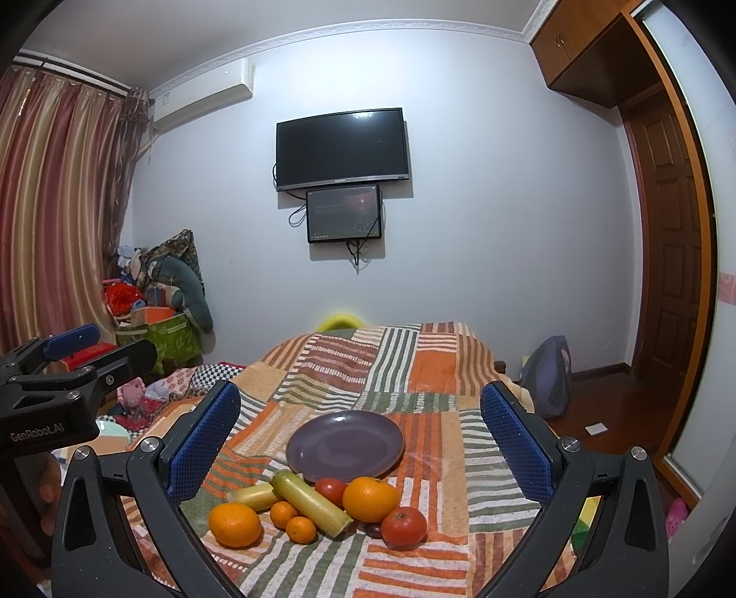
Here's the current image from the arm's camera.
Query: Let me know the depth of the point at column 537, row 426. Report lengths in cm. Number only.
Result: 7.4
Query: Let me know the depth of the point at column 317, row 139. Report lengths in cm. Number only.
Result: 136.1
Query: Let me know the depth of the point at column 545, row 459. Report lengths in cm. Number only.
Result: 6.0
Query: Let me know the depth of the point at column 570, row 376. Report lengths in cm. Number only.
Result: 122.3
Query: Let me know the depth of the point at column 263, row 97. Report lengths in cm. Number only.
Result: 140.2
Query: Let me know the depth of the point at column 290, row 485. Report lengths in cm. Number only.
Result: 28.5
